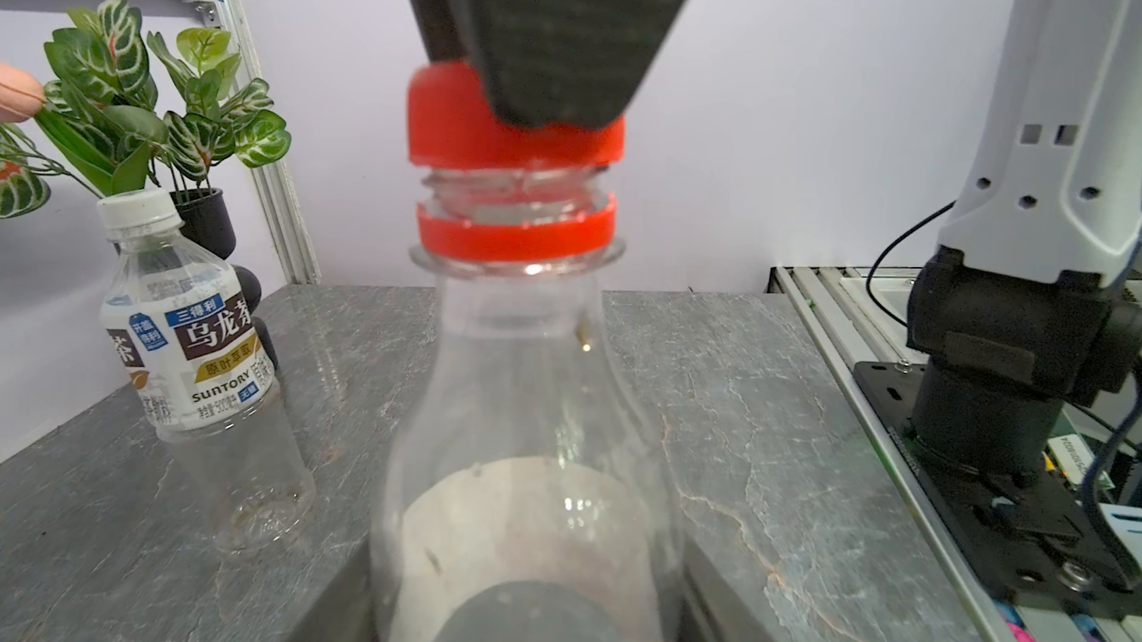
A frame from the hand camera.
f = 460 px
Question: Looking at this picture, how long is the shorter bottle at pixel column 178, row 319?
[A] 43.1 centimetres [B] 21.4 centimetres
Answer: B

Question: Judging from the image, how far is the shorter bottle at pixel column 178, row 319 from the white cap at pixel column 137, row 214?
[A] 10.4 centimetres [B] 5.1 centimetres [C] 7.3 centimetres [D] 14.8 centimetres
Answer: B

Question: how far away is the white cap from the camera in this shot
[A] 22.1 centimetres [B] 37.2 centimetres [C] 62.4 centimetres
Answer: A

